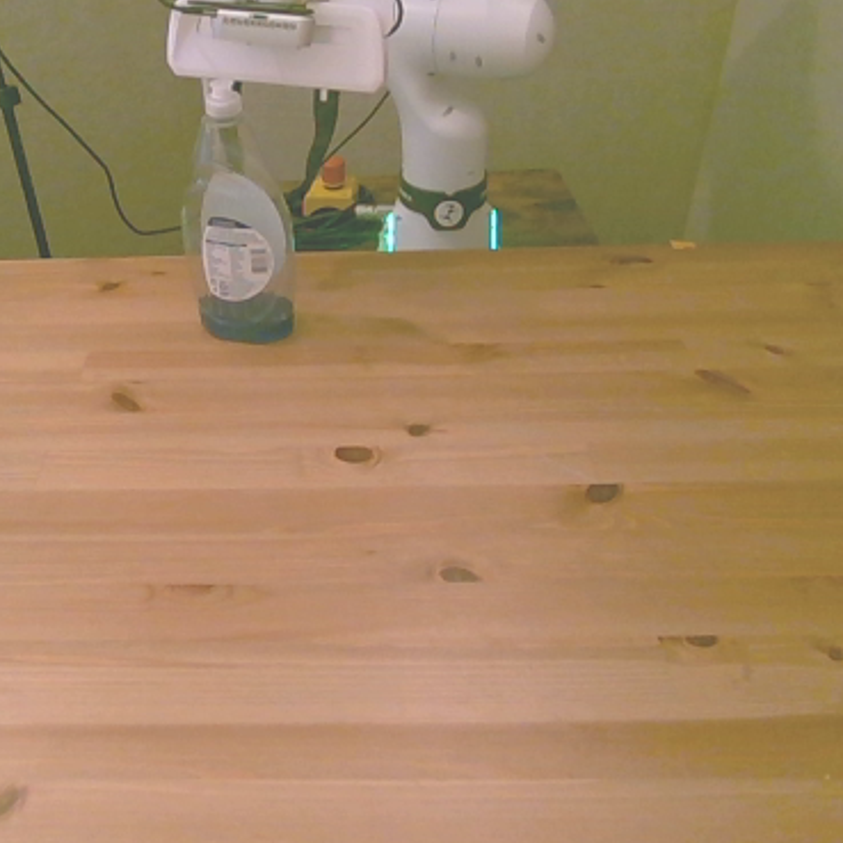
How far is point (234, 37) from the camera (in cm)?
79.1
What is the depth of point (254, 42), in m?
0.789
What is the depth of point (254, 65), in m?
0.797
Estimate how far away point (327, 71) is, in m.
0.786
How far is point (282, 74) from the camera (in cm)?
79.6
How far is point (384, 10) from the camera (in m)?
0.768
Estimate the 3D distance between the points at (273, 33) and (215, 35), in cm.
5.2
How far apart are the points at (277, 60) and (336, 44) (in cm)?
5.6
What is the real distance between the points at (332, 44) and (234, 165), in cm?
15.0
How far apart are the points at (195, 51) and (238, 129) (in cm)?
8.2
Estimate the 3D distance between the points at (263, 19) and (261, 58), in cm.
3.3
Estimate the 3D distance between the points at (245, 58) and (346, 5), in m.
0.102
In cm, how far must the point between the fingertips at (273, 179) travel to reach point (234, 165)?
4.0
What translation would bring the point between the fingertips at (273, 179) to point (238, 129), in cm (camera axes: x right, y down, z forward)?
-3.2, -4.6, -1.3
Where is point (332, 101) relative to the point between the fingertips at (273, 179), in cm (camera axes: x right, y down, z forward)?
5.6, -6.1, -5.6
